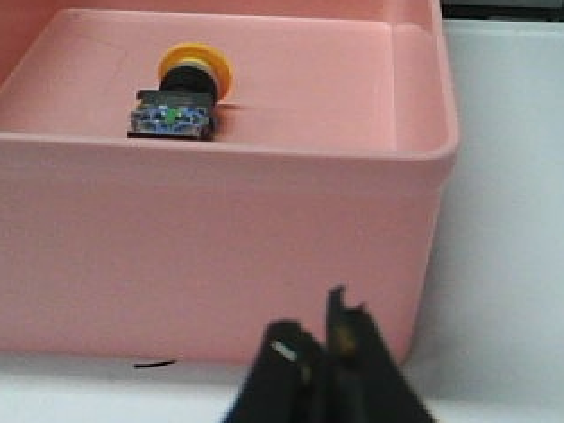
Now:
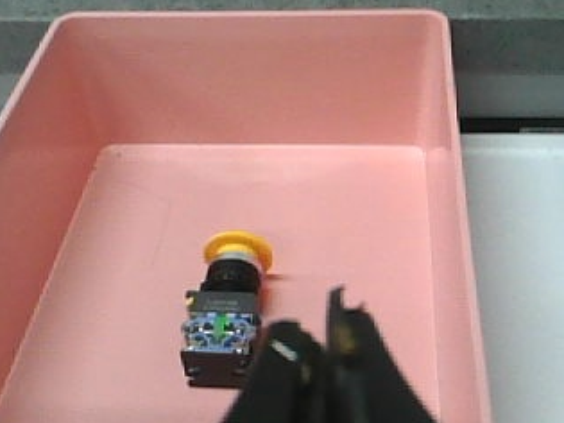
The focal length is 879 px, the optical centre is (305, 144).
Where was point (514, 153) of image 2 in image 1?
[482, 32]
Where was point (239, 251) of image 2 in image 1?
[196, 63]
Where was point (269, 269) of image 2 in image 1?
[227, 96]
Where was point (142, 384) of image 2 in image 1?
hidden
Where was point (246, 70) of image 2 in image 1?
out of view
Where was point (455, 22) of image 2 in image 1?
out of view
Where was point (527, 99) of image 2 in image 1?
out of view
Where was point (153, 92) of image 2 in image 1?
out of view
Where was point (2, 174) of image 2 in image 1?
out of view
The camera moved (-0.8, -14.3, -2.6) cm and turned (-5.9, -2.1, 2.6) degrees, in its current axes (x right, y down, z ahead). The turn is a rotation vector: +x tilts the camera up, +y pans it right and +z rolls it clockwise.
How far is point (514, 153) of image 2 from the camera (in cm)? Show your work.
Same point in image 1: (482, 32)
Lens distortion: small
With the camera's turn undone = (482, 32) rotated by (5.9, 2.1, -2.6) degrees = (512, -72)
Shift in y = -72 - 153 = -225 px
Pixels from centre = -72 - 144 = -216 px
Depth = (focal length × move down - pixels from centre × move ahead) / shift = (879 × (-14.3) - (-216) × (-2.6)) / (-225) = (-12569.7 - 561.6) / (-225) = -13131.3 / (-225) = 58.4 cm
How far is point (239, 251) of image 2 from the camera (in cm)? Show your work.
Same point in image 1: (196, 63)
Lens distortion: small
With the camera's turn undone = (196, 63) rotated by (5.9, 2.1, -2.6) degrees = (222, -25)
Shift in y = -25 - 251 = -276 px
Pixels from centre = -25 - 144 = -169 px
Depth = (focal length × move down - pixels from centre × move ahead) / shift = (879 × (-14.3) - (-169) × (-2.6)) / (-276) = (-12569.7 - 439.4) / (-276) = -13009.1 / (-276) = 47.1 cm
